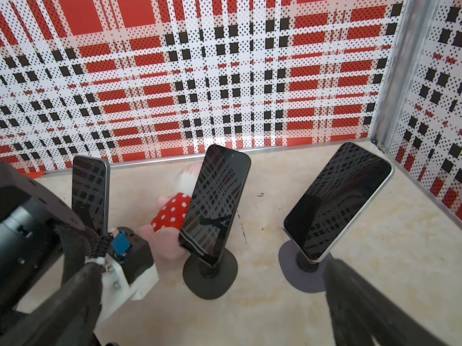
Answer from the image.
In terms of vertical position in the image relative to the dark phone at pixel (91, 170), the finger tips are further down.
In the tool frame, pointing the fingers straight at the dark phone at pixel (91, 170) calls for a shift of 0.180 m to the left and 0.095 m down.
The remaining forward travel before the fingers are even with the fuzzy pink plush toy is 0.191 m.
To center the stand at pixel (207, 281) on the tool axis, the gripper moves 0.005 m to the left and 0.237 m down.
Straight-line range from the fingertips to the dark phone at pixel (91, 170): 0.311 m.
